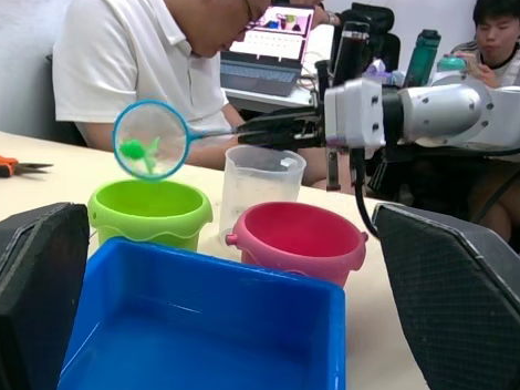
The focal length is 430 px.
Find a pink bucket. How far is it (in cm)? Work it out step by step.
Location: (297, 237)
Endpoints: (236, 224), (364, 255)
Size in pixels = sqrt((364 - 236)^2 + (255 - 224)^2) = 132 px
True size ≈ 10.8 cm
Distance from the camera = focal length * true size / size in pixels = 430 * 10.8 / 132 = 35.2 cm
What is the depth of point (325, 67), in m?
0.386
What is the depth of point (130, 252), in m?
0.357
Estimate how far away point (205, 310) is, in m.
0.360
